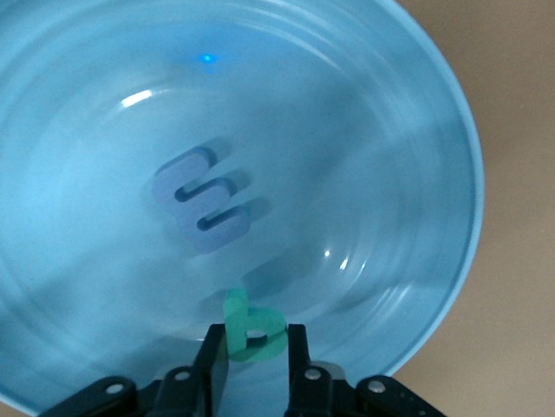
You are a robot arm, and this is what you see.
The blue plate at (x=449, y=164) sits 12.8 centimeters from the camera.
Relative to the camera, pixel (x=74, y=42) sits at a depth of 10.6 centimeters.
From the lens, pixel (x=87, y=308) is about 15.0 centimeters away.
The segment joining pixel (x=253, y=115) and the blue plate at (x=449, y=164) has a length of 7.0 centimeters.
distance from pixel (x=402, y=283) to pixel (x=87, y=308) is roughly 13.1 centimeters
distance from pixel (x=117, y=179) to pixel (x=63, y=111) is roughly 2.7 centimeters
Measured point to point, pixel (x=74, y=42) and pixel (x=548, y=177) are 19.0 centimeters apart.
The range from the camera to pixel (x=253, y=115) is 12.7 centimeters.
